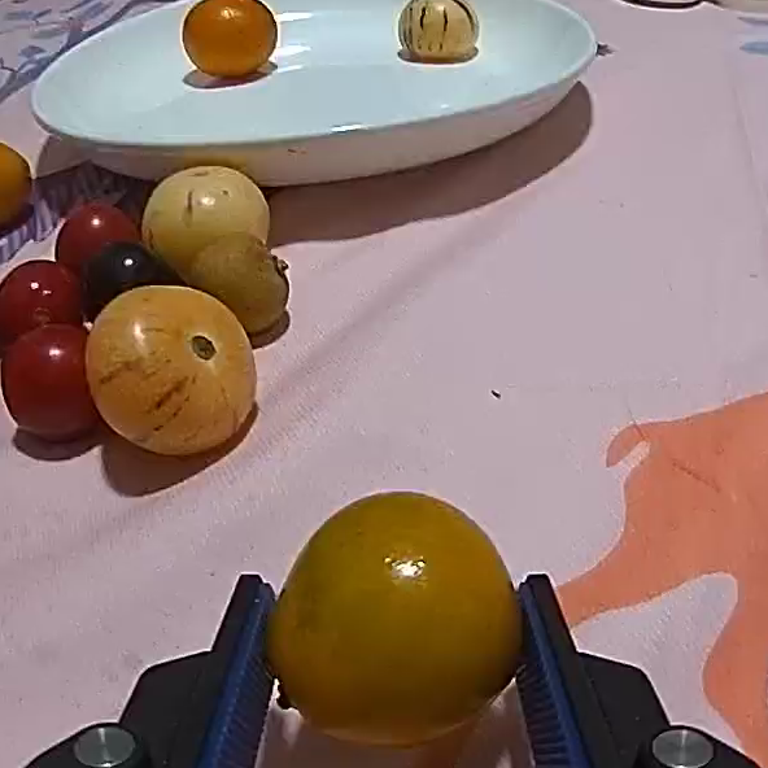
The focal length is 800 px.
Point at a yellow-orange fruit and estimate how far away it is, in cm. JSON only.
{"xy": [393, 616], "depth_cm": 10.3}
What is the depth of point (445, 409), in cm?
19.9
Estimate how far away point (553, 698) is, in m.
0.094
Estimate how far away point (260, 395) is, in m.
0.209
